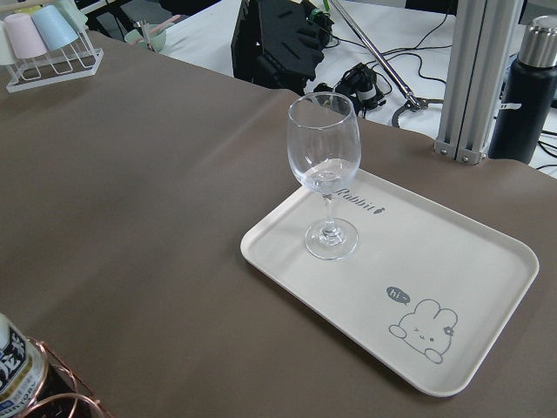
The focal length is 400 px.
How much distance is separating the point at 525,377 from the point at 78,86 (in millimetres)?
1039

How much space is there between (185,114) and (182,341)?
0.492 m

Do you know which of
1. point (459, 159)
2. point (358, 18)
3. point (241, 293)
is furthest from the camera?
point (358, 18)

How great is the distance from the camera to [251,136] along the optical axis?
28.32 inches

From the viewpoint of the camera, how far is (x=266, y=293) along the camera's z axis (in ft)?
1.596

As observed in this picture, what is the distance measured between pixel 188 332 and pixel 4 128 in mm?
725

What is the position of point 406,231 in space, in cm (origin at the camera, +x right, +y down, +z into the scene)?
(16.4, 3.0, 51.8)

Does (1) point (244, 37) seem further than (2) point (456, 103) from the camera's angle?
Yes

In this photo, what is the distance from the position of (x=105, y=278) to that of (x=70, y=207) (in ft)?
0.605

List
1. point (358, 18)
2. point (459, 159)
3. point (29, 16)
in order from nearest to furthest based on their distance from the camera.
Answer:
point (459, 159) < point (29, 16) < point (358, 18)

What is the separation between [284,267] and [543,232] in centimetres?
31.8

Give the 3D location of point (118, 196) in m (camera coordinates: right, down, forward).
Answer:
(-0.263, -0.019, 0.659)

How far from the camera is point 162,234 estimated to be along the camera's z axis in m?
0.584

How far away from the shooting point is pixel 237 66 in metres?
0.900

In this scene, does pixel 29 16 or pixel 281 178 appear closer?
pixel 281 178

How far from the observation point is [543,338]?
40.0 centimetres

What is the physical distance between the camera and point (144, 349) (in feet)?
1.510

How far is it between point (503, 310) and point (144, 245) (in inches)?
18.04

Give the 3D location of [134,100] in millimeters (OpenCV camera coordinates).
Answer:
(-318, -235, 882)

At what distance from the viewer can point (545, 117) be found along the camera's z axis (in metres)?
0.641

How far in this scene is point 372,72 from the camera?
3.127ft

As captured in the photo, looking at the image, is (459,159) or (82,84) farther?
(82,84)

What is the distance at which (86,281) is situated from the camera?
54.4cm
